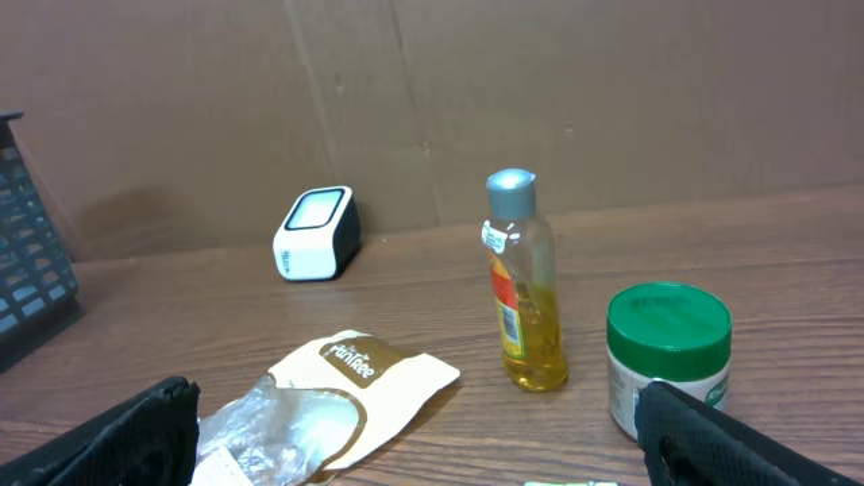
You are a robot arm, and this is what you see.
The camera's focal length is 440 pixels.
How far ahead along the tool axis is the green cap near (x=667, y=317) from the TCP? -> 14.1 cm.
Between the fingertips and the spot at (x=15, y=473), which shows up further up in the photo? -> The fingertips.
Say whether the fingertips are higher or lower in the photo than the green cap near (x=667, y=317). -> Lower.
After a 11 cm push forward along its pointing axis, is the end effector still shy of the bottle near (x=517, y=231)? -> Yes.
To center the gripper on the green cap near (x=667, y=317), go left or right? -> Right.
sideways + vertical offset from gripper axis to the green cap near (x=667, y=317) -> 13.8 cm to the right, 7.4 cm down.
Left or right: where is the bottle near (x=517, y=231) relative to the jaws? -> Right.
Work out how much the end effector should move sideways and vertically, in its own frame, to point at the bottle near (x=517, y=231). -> 5.7 cm to the right, 4.2 cm down.
